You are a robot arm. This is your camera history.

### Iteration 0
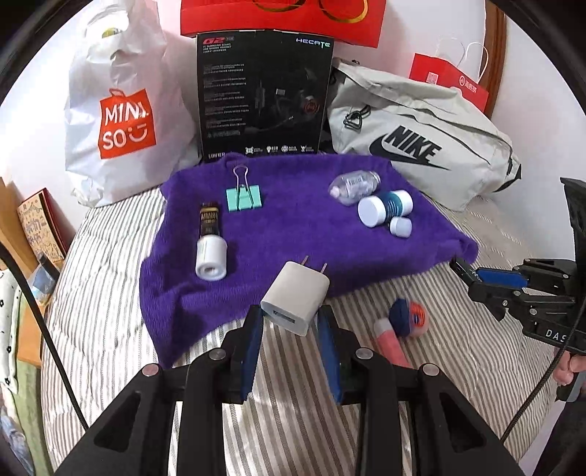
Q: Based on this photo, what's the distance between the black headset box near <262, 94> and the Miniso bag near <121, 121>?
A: 20.8 centimetres
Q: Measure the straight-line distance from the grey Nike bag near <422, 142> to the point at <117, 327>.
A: 47.1 centimetres
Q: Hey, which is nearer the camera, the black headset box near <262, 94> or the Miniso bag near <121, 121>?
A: the Miniso bag
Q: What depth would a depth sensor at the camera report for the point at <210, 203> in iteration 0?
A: 25.5 centimetres
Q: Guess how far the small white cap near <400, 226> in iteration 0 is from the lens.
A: 24.4 centimetres

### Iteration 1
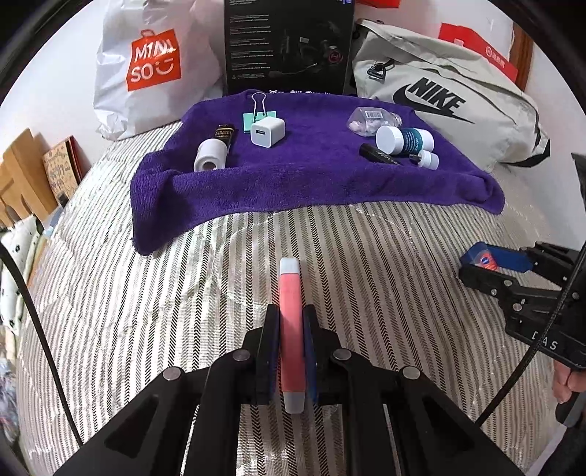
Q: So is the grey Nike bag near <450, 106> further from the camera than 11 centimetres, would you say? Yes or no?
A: yes
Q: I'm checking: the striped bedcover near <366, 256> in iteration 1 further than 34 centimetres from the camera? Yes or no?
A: no
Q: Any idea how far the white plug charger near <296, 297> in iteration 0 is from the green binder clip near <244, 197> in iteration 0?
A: 19.0 centimetres
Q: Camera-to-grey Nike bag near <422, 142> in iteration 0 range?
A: 28.6 centimetres
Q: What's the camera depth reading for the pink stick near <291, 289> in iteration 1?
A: 11.9 centimetres
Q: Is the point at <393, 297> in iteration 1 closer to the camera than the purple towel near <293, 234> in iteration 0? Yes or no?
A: yes
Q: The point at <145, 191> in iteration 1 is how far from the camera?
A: 12.3 centimetres
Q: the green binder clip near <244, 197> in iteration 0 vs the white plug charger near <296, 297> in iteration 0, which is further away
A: the green binder clip
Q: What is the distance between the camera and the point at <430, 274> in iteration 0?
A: 22.8 centimetres
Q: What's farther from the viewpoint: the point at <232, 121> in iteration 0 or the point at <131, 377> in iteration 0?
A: the point at <232, 121> in iteration 0
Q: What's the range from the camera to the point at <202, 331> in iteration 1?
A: 11.7 centimetres
